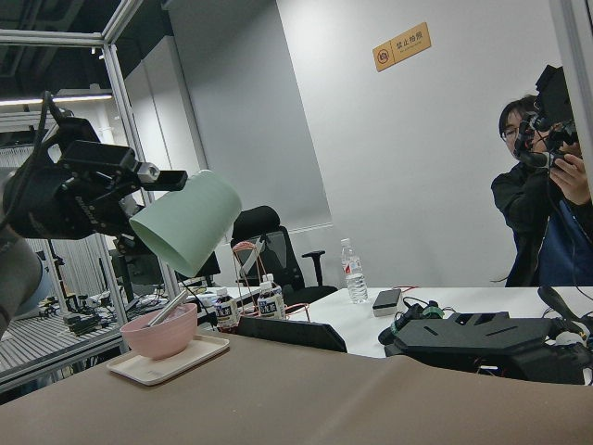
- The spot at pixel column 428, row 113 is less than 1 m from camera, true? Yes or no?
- No
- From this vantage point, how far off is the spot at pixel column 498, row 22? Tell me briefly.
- The spot at pixel column 498, row 22 sits about 2.3 m away.
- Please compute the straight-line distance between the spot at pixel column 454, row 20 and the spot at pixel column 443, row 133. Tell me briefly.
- It comes to 0.6 m.
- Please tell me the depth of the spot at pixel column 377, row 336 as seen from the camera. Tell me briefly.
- 1.1 m.
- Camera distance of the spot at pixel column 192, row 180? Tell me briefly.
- That's 0.4 m.
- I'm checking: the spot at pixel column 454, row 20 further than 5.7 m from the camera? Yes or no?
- No
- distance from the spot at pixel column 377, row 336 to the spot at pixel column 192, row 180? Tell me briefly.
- Just about 0.9 m.
